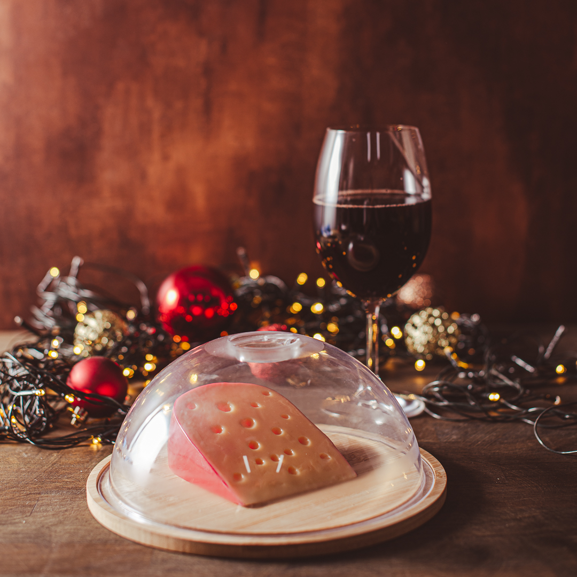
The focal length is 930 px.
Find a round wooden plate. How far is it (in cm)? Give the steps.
Pixel: (279, 519)
Edge pixels: (98, 519), (444, 498)
Span in the image = √((444 - 98)² + (519 - 498)²) = 347 px
True span ≈ 19.4 cm
Depth = focal length × true span / span in the image = 930 × 19.4 / 347 = 52.0 cm
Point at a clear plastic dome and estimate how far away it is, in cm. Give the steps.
Pixel: (311, 396)
Edge pixels: (115, 444), (413, 435)
Span in the image = √((413 - 115)² + (444 - 435)²) = 298 px
True span ≈ 18.3 cm
Depth = focal length × true span / span in the image = 930 × 18.3 / 298 = 57.1 cm
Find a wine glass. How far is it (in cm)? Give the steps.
Pixel: (372, 215)
Edge pixels: (372, 368), (373, 128)
Span in the image = √((373 - 372)² + (368 - 128)²) = 240 px
True span ≈ 17.9 cm
Depth = focal length × true span / span in the image = 930 × 17.9 / 240 = 69.4 cm
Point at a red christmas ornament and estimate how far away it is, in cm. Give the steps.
Pixel: (195, 303)
Edge pixels: (157, 318), (231, 289)
Span in the image = √((231 - 157)² + (318 - 289)²) = 79 px
True span ≈ 7.4 cm
Depth = focal length × true span / span in the image = 930 × 7.4 / 79 = 87.1 cm
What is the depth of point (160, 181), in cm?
102.2
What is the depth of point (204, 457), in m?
0.54
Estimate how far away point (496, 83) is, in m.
0.99
